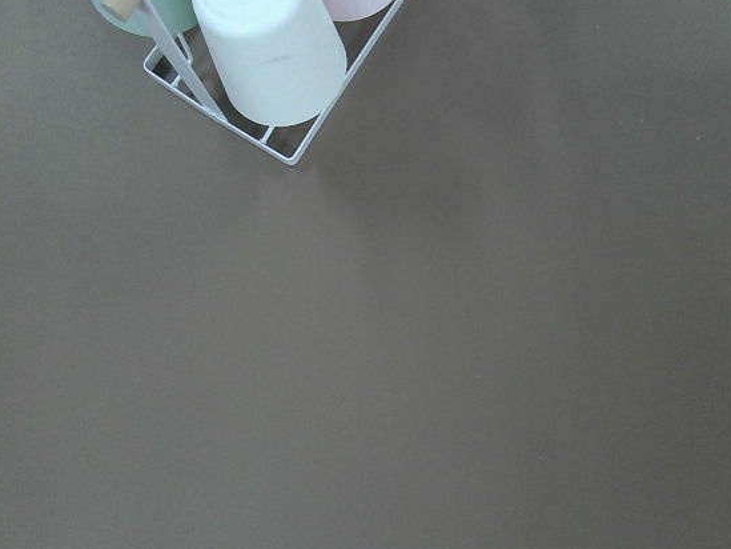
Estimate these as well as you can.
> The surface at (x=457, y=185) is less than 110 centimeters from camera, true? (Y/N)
Y
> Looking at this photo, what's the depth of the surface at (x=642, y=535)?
42.2 centimeters
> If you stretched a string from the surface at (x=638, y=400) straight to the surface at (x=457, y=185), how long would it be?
19.4 centimeters
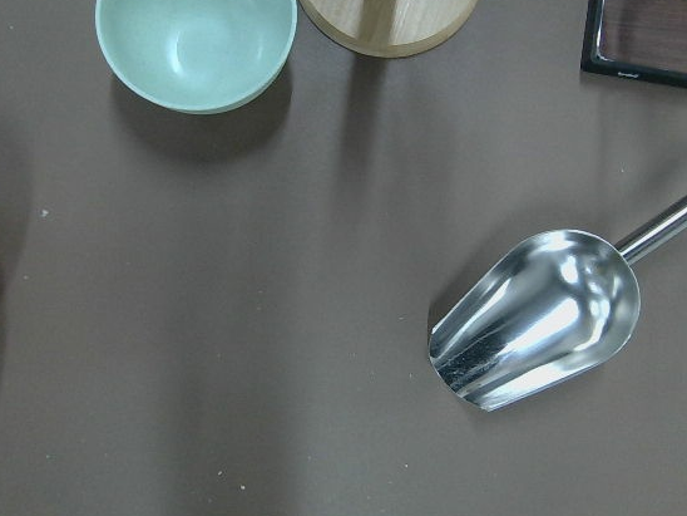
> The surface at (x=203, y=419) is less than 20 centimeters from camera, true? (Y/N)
N
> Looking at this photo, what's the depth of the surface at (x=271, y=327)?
42.8 centimeters
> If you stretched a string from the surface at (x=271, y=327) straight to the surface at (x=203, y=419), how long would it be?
8.2 centimeters
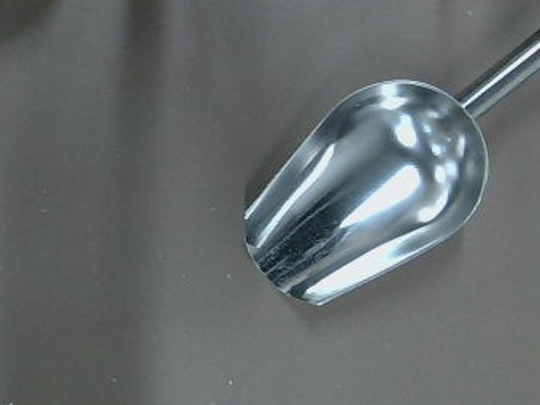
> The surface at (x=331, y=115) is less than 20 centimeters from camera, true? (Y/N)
N
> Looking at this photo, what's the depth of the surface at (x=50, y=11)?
45.8 centimeters
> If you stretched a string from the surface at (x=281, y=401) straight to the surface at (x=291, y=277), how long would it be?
7.6 centimeters
